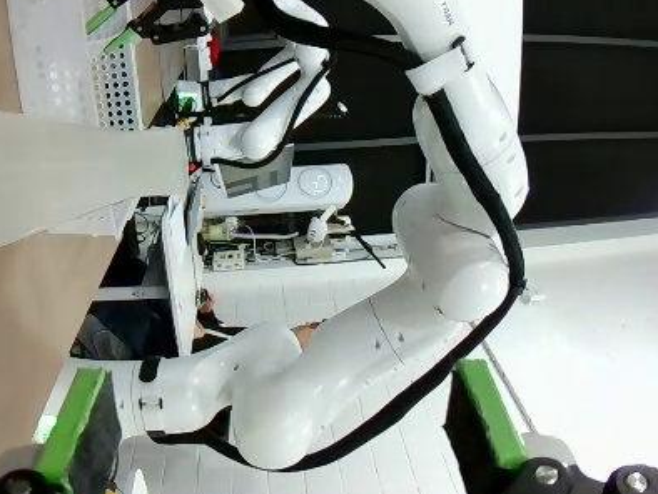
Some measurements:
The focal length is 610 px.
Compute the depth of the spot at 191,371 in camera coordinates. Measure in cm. Approximately 82 cm
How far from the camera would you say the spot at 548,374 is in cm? Approximately 377 cm
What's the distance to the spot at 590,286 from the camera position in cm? Approximately 464 cm
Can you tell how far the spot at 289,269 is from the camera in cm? Approximately 506 cm
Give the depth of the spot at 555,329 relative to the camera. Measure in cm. Approximately 416 cm
